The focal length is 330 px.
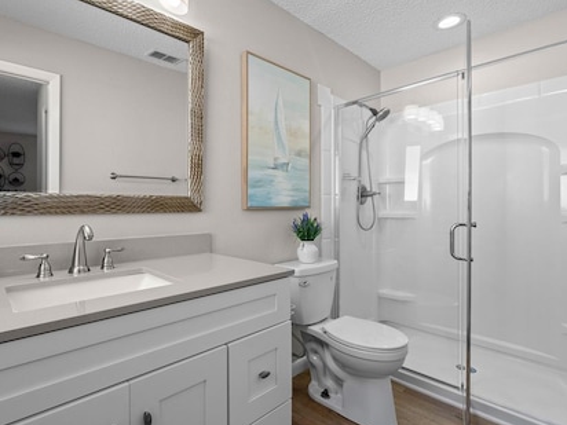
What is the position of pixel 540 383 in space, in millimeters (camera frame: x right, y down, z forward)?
(1543, 1050, 2258)

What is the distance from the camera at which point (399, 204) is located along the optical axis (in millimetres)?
2518

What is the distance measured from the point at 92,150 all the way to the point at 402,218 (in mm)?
2053

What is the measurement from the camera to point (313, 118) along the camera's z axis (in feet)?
7.91

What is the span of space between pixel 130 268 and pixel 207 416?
60cm

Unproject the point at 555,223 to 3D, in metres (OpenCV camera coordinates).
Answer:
(1.79, 0.08, 2.50)

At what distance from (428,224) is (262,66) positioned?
1.54 metres

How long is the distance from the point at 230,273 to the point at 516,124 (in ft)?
8.02

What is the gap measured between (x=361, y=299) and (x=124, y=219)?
6.03 feet

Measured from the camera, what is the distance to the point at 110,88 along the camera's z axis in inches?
52.4

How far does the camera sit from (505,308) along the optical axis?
264cm

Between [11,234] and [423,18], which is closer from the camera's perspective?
[11,234]

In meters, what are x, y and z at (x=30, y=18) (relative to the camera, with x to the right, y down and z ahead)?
(-0.93, -0.71, 1.11)

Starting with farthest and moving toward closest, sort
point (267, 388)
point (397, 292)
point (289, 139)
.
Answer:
point (397, 292) > point (289, 139) > point (267, 388)

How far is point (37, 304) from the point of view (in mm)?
965

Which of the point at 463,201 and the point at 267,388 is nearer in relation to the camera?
the point at 267,388

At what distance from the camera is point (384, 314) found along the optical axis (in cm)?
261

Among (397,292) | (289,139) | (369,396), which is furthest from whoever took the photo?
(397,292)

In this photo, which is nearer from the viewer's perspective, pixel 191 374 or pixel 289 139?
pixel 191 374

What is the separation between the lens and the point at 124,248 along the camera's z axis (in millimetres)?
1322

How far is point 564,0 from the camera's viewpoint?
2321 mm

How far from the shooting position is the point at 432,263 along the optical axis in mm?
2437

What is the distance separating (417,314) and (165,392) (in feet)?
6.89
